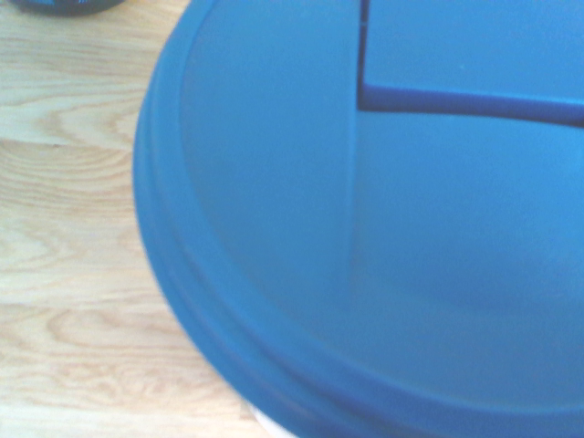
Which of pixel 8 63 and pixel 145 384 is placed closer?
pixel 145 384

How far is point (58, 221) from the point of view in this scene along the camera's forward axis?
0.32m

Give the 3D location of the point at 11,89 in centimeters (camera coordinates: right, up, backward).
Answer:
(-17.7, 7.8, -35.0)

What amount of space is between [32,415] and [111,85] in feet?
0.65

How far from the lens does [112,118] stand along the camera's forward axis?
0.34 m

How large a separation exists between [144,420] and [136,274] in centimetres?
7.6

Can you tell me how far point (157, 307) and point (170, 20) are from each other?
0.661 ft

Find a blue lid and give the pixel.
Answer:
[365, 229]

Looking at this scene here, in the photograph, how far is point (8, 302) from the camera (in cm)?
29.4

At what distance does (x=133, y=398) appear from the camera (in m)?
0.28

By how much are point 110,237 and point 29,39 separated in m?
0.16

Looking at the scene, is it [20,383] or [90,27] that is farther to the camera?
[90,27]

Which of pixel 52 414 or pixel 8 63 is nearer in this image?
pixel 52 414

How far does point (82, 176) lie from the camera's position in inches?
12.88

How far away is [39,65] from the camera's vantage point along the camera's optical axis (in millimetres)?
359

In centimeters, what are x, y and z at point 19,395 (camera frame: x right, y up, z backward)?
(-13.5, -8.9, -27.5)

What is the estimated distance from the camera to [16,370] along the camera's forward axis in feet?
0.92

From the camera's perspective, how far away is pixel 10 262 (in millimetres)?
303
